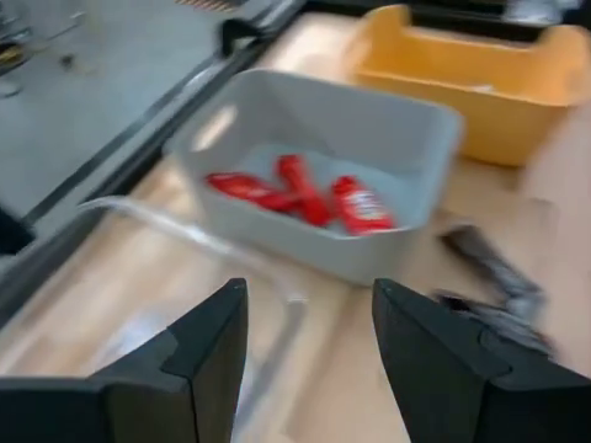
The spot at column 243, row 42 appears at a camera distance of 532 mm.
Seen from the camera, the spot at column 254, row 154 lies further off than the spot at column 6, row 314 by about 104 mm.
The actual distance between the spot at column 254, row 154 and the spot at column 42, row 148 is close to 1851 mm.
Of the spot at column 493, row 351 and the spot at column 42, row 148, the one with the larger depth is the spot at column 42, row 148.
The spot at column 589, row 197 lies at roughly 357 mm from the camera.
The distance from the camera to the spot at column 584, row 83 is 336 mm.
The segment joining the spot at column 493, row 351 and the spot at column 589, row 197 has a length of 367 mm.
